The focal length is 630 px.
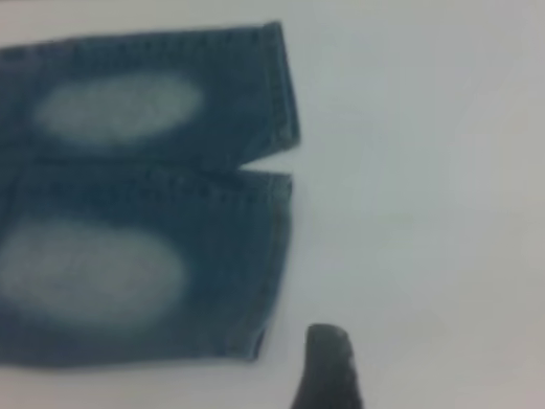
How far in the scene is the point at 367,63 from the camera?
0.65 metres

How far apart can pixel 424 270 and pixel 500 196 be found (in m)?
0.10

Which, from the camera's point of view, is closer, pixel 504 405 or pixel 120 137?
pixel 504 405

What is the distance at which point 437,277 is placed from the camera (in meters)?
0.50

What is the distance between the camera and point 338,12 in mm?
698

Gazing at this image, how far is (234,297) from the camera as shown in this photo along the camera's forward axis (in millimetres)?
509

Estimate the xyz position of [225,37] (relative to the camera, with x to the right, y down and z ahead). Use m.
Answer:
(-0.051, -0.183, 0.693)

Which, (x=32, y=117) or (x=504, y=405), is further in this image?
(x=32, y=117)

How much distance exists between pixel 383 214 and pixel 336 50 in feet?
0.69

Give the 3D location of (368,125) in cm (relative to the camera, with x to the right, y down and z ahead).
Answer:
(9.1, -7.5, 60.4)

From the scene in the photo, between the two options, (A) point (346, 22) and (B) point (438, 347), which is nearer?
(B) point (438, 347)

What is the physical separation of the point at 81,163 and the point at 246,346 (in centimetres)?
25.0

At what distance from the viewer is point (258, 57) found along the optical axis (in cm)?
67.2

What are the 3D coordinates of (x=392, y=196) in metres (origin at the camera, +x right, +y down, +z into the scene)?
(0.104, -0.007, 0.554)

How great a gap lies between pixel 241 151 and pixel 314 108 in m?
0.09

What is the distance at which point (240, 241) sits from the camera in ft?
1.77

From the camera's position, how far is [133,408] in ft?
1.54

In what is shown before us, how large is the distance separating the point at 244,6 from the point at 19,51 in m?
0.26

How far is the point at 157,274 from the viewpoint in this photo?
1.742ft

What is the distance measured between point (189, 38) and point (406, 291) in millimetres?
373

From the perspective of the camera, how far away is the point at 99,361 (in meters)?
0.49
